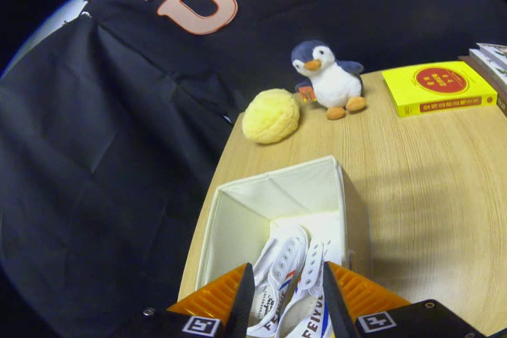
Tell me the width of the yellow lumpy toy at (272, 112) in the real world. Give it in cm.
14.2 cm
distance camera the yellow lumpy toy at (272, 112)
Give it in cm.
49.1 cm
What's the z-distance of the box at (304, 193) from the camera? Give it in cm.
31.7 cm
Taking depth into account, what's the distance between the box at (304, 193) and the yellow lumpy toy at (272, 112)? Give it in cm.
28.0 cm
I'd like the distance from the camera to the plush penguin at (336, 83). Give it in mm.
436 mm
